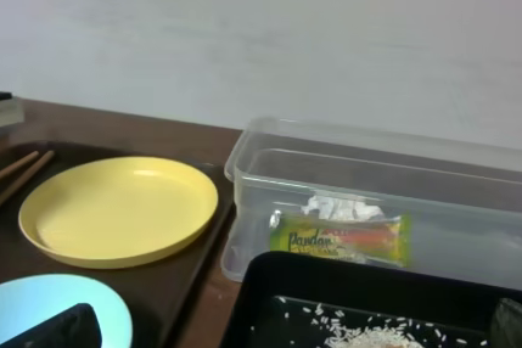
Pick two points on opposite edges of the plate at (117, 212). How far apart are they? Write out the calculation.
Actual span ≈ 17.7 cm
Edges: (20, 212), (213, 212)
Span in the image = 213 - 20 = 193 px
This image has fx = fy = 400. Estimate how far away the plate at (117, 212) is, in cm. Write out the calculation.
Distance from the camera = focal length × actual span / span in the image = 400 × 17.7 / 193 = 36.7 cm
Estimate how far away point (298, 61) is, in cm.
55.7
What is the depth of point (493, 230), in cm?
39.2
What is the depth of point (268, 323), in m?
0.299
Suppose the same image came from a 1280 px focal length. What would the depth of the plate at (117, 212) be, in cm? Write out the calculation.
Distance from the camera = focal length × actual span / span in the image = 1280 × 17.7 / 193 = 117.4 cm
